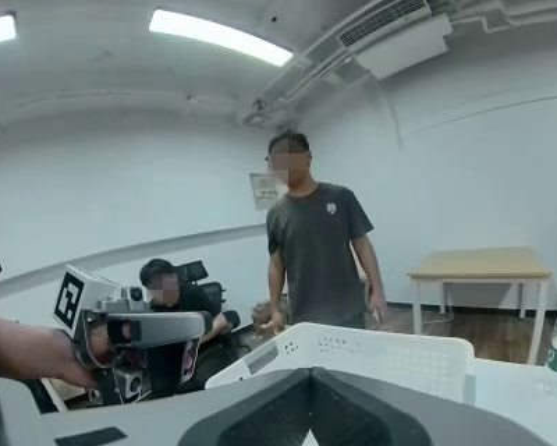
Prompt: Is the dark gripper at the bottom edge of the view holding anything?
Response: No, nothing can be seen in its grip.

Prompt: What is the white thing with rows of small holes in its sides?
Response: A plastic basket

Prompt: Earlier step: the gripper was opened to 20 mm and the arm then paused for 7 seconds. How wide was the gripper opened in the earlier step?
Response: It was opened to 20 mm.

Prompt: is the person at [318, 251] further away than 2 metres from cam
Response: no

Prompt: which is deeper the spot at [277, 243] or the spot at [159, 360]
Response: the spot at [277, 243]

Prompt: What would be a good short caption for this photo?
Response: Two people in a white-walled room during a gripper task

